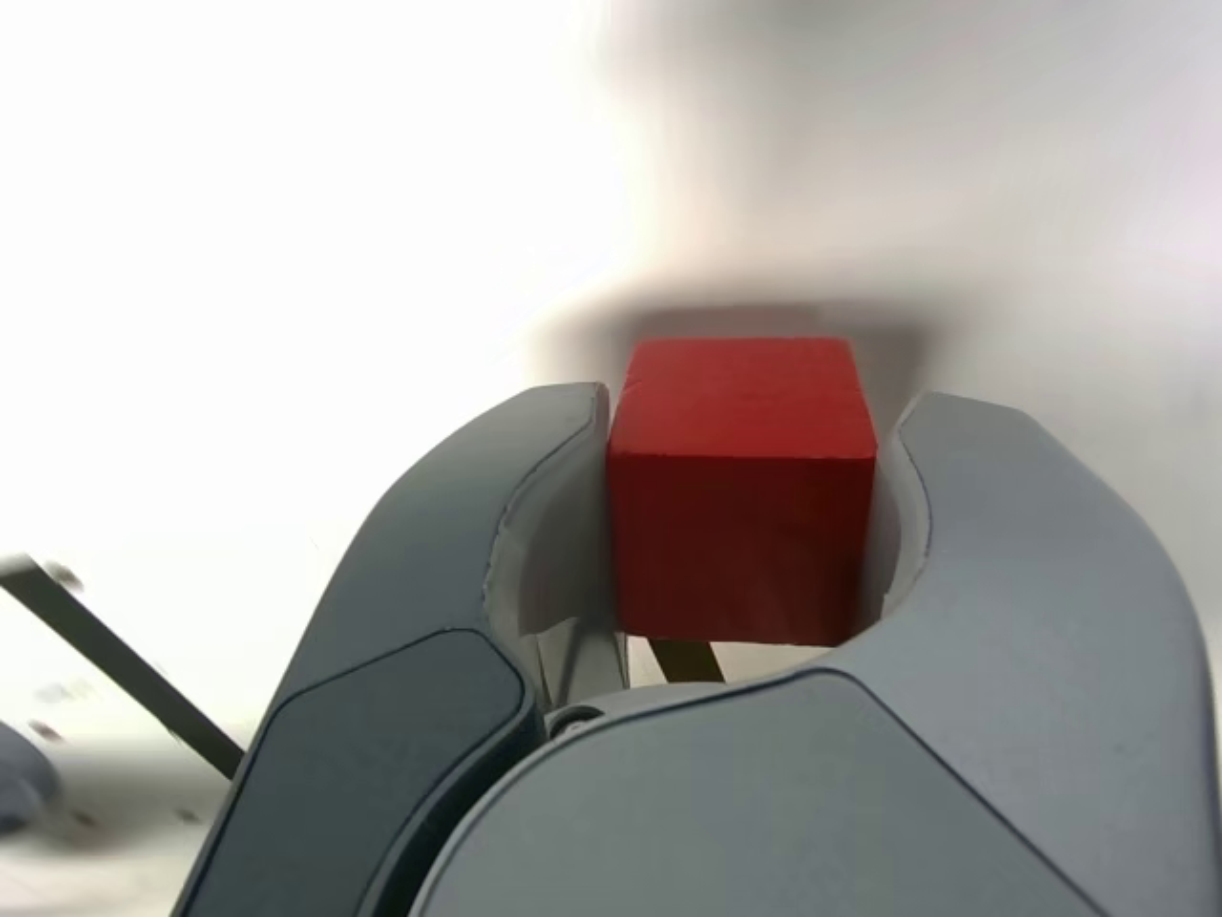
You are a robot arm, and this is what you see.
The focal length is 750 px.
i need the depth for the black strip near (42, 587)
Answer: 23.6 cm, roughly.
